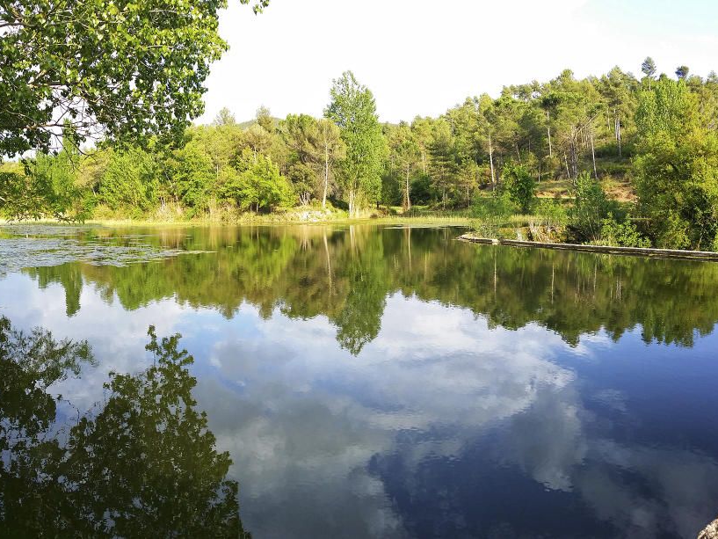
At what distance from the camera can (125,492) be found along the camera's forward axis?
5.68 metres

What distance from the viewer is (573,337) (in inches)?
516

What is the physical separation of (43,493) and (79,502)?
0.55 meters

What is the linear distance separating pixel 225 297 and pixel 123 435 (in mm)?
11185

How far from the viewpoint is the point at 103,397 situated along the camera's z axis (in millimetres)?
8519

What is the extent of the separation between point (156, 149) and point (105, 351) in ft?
16.9

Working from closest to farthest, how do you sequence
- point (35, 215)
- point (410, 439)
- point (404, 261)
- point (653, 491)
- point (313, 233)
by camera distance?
point (653, 491)
point (410, 439)
point (35, 215)
point (404, 261)
point (313, 233)

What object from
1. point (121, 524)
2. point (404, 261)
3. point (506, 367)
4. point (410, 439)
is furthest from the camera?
point (404, 261)

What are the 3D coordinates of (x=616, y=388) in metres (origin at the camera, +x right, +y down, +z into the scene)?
(4.83, 2.24, 9.61)

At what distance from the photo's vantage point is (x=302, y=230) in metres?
58.1

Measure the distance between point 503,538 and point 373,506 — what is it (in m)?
1.42

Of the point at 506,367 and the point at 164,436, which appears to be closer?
the point at 164,436

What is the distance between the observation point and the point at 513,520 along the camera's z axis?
218 inches

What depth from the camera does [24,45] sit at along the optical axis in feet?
29.2

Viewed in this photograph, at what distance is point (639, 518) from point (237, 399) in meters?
6.14

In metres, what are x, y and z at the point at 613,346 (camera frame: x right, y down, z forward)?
(6.07, 1.85, 12.20)

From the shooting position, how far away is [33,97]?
361 inches

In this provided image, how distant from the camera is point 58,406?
8.15 metres

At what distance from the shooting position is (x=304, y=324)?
47.7 ft

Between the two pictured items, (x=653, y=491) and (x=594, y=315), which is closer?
(x=653, y=491)

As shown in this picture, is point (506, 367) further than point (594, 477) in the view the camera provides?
Yes

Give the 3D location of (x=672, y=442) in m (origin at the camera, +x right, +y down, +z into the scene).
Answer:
(4.58, 2.54, 7.51)

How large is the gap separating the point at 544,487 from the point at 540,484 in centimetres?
6
